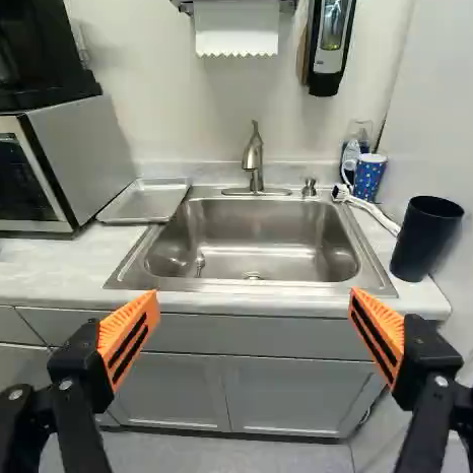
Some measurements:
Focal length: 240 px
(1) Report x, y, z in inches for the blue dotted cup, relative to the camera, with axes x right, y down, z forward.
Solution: (14.7, -9.2, 29.7)
